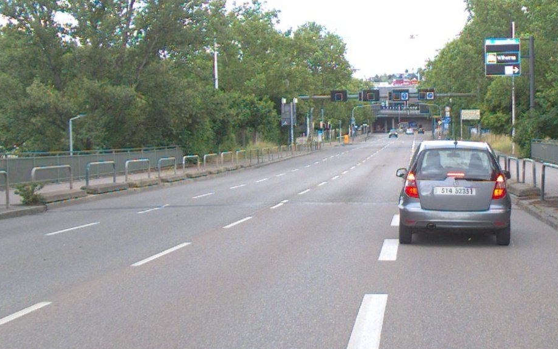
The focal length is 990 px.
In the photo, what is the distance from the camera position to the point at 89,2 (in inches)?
2097

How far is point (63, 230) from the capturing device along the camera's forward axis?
63.6ft

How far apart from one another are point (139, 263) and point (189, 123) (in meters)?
51.9

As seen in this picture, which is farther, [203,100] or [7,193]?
[203,100]

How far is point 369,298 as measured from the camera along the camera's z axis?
981 centimetres

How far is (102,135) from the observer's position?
56.3 meters

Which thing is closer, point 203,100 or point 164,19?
point 164,19

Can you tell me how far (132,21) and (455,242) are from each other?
4528 cm

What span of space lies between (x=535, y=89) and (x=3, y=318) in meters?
63.6

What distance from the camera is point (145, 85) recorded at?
64.1m

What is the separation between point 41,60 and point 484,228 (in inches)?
1844

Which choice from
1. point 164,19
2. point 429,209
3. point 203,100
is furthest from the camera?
point 203,100

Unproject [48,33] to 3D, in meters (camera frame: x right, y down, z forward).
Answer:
(-12.41, -7.29, 55.12)

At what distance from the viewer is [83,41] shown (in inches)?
2100

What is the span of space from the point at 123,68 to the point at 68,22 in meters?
8.59

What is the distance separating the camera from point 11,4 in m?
54.4

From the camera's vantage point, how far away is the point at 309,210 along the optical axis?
23052 millimetres

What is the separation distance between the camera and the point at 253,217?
21.2 metres

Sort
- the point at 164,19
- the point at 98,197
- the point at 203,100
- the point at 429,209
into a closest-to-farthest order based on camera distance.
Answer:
the point at 429,209 < the point at 98,197 < the point at 164,19 < the point at 203,100

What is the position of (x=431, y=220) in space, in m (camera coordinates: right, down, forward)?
(2.19, 0.64, 14.15)

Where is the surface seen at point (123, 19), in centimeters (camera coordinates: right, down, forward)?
(-812, -772, 5285)

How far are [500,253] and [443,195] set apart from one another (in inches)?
48.2
